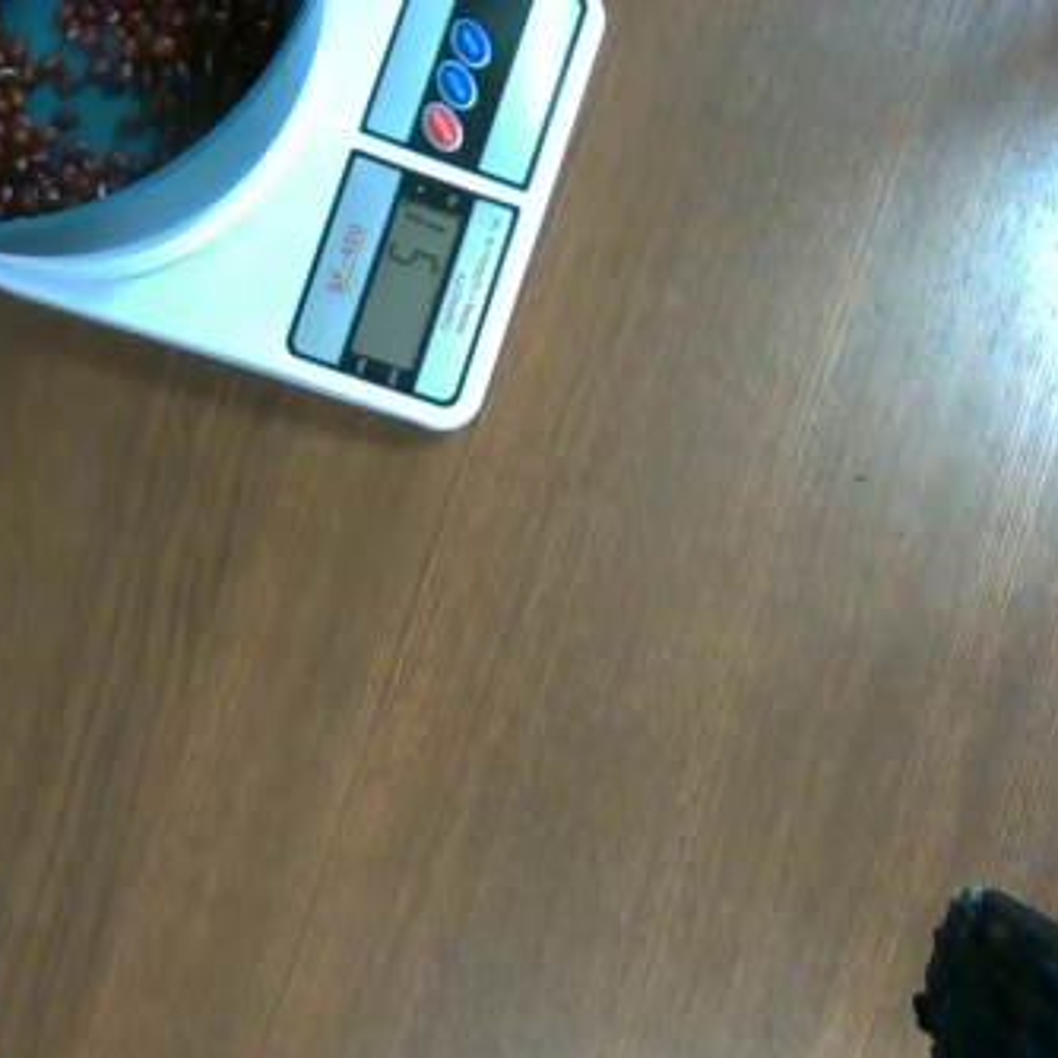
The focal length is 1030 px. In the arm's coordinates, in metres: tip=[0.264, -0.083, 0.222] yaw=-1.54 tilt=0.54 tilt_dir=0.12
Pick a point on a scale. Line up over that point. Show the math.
Scale: pixel (410, 267)
Spot straight below the gripper: (505, 736)
Error right in the picture ≈ -0.031 m
Error up in the picture ≈ 0.146 m
Picture right, in the arm's axes = (cos(yaw), sin(yaw)) = (cos(-1.54), sin(-1.54)) = (0.031, -1.000)
Picture up, in the arm's axes = (-sin(yaw), cos(yaw)) = (1.000, 0.031)
Move = error right × picture right + error up × picture up = -0.031 × (0.031, -1.000) + 0.146 × (1.000, 0.031) = (0.145, 0.036) m
Target = tip + move = (0.264, -0.083) + (0.145, 0.036) = (0.409, -0.047) m
Distance to move = √(0.145² + 0.036²) = 0.149 m
Lined up before the move (within 0.02 m)? 0.149 ≥ 0.02, so no
